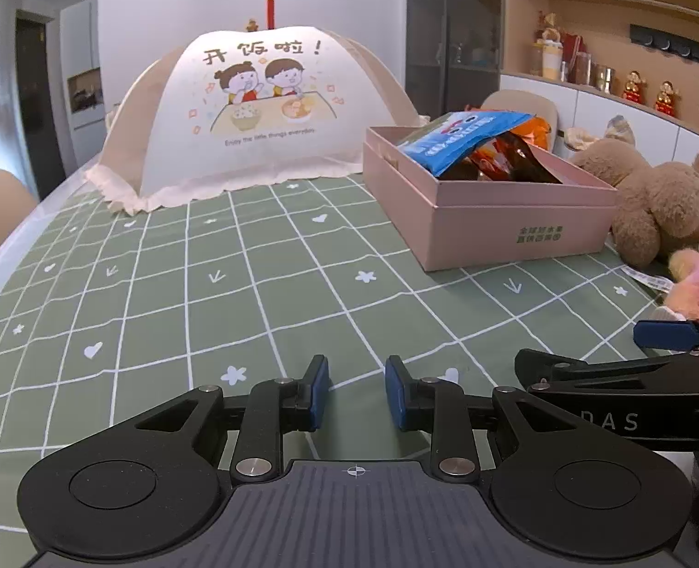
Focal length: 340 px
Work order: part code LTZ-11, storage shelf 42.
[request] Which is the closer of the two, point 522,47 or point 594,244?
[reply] Point 594,244.
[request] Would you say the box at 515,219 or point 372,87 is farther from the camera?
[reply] Point 372,87.
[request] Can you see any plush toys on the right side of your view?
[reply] Yes, there are plush toys.
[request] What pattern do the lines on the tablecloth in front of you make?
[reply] A white grid
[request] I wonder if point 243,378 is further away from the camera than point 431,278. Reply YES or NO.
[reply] NO.
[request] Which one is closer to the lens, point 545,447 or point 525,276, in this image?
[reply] Point 545,447.
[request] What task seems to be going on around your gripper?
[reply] You seem to be working at a dining table with your gripper empty, perhaps about to handle something on it.
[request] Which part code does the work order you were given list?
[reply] LTZ-11
